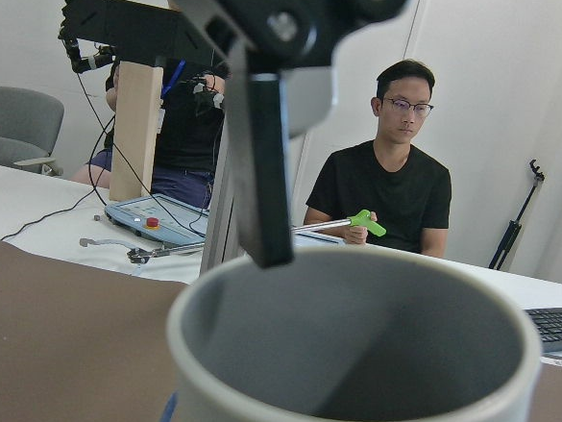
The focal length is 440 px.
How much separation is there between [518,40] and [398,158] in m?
1.305

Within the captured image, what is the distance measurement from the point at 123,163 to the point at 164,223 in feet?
0.852

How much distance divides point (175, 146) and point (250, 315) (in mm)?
1484

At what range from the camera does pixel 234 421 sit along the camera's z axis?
8.5 cm

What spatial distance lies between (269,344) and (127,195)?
1.214m

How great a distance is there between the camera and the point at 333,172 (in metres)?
1.546

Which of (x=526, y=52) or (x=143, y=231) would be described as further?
(x=526, y=52)

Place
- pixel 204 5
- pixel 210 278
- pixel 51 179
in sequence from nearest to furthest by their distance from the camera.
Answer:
pixel 204 5, pixel 210 278, pixel 51 179

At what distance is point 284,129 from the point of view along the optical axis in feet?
0.354

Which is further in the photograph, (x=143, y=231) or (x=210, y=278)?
(x=143, y=231)

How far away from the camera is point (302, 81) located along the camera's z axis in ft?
0.376

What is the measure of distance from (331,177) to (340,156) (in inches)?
3.22

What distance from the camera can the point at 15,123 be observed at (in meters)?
2.072

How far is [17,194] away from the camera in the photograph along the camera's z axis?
1191mm

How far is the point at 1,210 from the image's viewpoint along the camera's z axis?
1084 mm

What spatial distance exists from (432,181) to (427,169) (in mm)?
45

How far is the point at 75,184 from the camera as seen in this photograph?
1.361m

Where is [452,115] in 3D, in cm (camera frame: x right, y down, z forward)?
(91.5, -50.9, 238.5)

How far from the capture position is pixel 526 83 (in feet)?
7.598

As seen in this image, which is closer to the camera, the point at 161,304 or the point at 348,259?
the point at 348,259

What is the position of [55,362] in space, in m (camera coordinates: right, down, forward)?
(-0.248, 0.167, 0.485)

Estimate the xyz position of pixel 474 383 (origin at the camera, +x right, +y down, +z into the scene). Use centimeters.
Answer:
(5.4, 4.8, 12.3)

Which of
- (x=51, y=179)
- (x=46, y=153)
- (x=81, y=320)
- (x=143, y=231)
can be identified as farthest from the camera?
(x=46, y=153)
